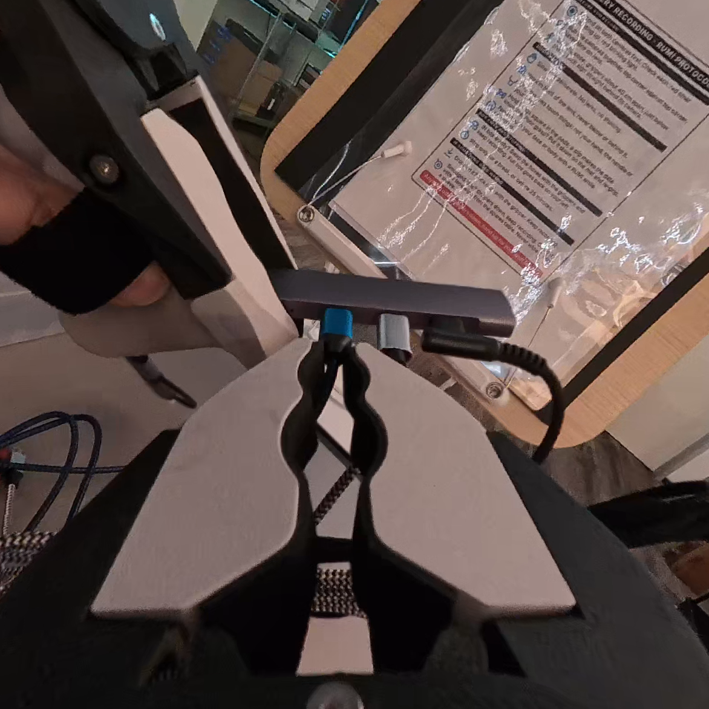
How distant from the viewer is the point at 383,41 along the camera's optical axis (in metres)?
0.39

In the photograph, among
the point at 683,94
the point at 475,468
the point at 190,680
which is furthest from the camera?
the point at 683,94

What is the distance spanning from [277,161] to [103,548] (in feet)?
1.23

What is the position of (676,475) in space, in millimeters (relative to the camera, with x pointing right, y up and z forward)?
(2414, -929, 3706)

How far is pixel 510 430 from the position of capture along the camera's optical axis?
0.36m

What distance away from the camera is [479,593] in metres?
0.07

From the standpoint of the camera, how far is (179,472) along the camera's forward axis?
0.08 meters

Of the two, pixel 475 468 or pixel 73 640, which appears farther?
pixel 475 468

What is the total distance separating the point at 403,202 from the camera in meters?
0.38

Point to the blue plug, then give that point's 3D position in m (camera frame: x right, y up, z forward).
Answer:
(336, 321), at (-0.006, 0.009, 0.150)

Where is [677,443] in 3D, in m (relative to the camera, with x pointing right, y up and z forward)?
(2.425, -0.686, 3.714)

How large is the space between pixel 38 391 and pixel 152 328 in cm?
20.0

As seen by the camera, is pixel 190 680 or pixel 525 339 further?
pixel 525 339

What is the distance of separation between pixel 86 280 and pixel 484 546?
0.11m

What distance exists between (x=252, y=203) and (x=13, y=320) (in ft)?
0.68

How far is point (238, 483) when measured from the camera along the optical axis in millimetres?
82

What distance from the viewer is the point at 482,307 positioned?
164 mm

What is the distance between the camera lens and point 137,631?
60mm

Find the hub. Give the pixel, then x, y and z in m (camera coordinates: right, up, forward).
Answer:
[395,297], at (0.013, 0.018, 0.164)
